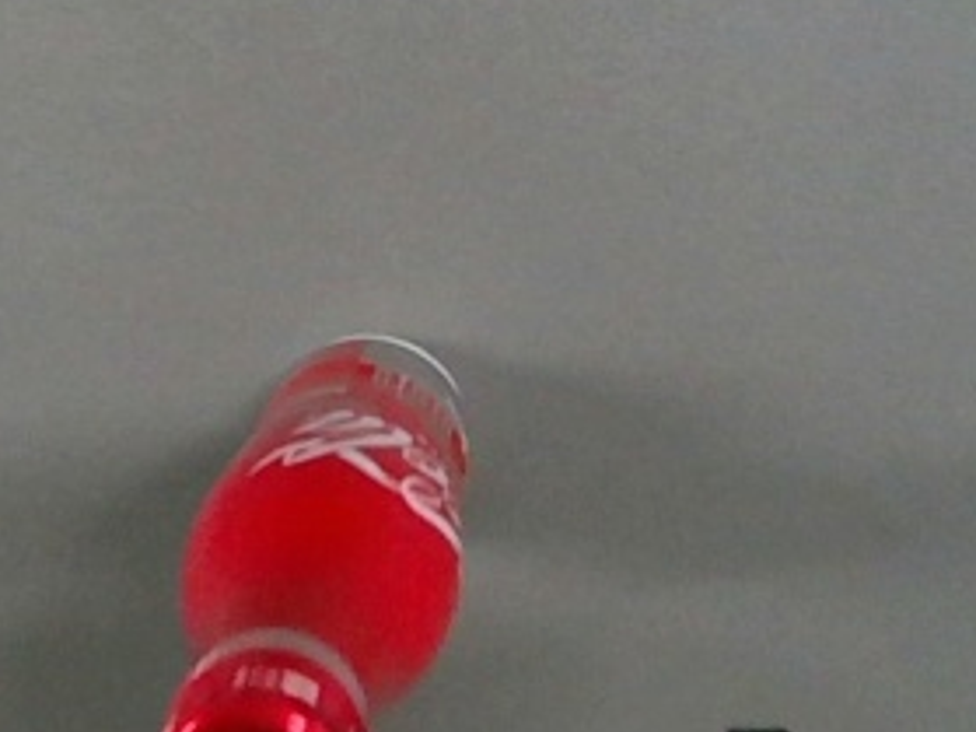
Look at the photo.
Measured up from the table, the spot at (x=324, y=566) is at 15 centimeters.
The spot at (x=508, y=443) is 0 centimeters above the table.
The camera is 34 centimeters above the table.
